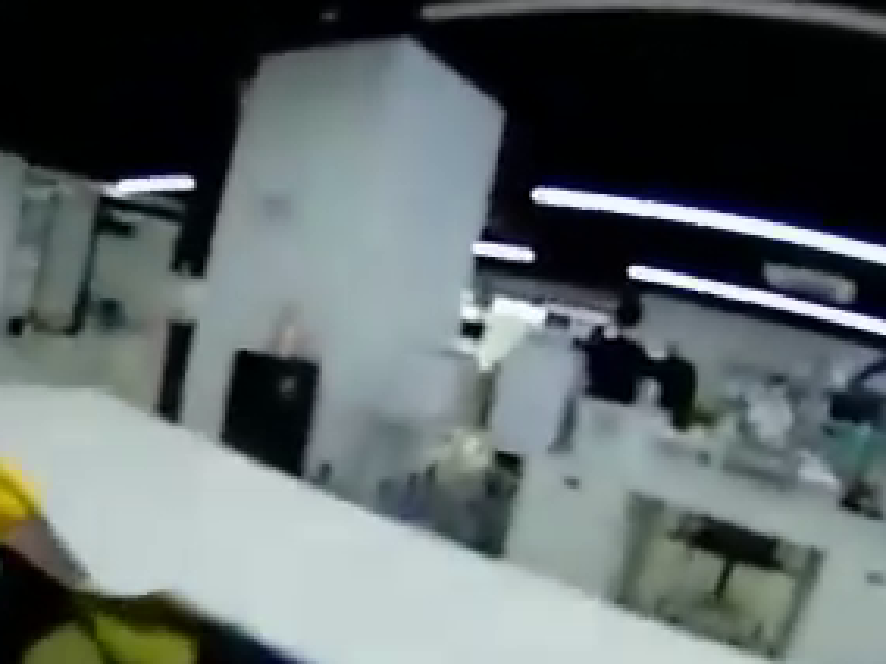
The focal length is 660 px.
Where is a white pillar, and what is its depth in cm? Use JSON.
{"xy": [358, 189], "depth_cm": 292.4}
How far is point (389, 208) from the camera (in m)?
2.979
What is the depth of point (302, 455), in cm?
288.6
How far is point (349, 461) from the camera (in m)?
3.079
